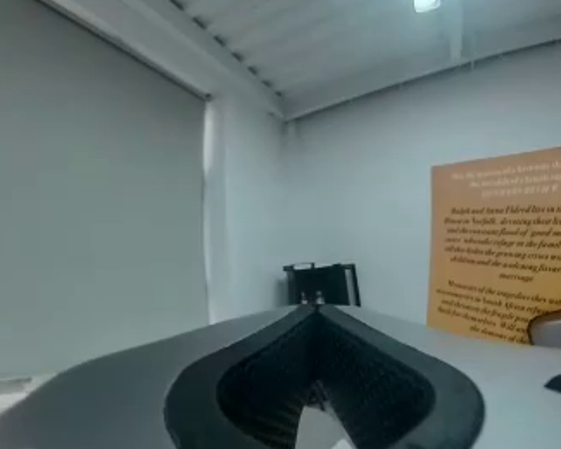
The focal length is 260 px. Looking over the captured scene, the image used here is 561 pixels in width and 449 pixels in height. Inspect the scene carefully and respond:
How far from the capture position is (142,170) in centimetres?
159.3

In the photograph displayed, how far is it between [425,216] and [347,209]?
0.759 metres

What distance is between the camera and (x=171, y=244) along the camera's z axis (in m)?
1.740

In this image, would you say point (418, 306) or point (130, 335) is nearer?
point (130, 335)

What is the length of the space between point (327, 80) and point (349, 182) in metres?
1.147

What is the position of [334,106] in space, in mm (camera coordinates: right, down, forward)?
(600, -1348, 2713)

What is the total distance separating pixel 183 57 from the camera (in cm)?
173.7

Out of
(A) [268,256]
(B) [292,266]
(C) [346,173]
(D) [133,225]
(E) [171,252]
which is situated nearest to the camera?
(D) [133,225]

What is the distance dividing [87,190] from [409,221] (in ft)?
8.033

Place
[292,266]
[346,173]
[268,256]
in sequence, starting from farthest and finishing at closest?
[346,173], [268,256], [292,266]

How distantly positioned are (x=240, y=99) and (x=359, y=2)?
1.366m

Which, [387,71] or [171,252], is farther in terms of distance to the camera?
[387,71]

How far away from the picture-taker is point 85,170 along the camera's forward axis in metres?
1.262

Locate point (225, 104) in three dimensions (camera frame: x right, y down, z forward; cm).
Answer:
(-49.8, -101.7, 207.5)

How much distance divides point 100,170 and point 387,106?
2.574 metres

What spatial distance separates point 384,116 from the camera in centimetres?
239.9

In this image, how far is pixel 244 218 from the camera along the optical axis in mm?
2110

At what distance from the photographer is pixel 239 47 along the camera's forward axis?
196.9 centimetres

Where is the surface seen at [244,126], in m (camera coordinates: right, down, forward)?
(-0.348, -0.885, 2.272)

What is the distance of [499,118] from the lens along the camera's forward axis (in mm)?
1787

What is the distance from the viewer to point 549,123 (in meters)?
1.532

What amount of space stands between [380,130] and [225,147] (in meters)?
1.571

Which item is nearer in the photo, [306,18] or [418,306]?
[306,18]
